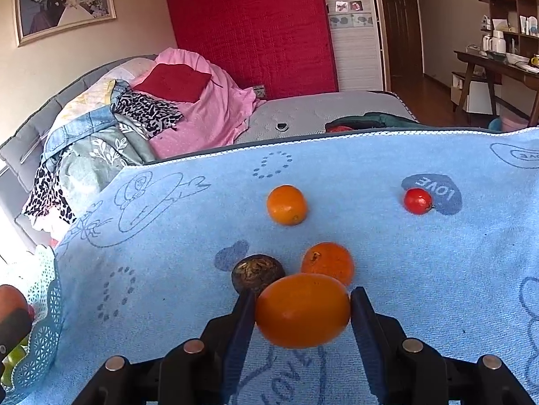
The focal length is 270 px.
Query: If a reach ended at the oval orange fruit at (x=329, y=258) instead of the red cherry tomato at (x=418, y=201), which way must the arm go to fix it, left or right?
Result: Right
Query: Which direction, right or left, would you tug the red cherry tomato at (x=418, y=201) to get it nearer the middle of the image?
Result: Left
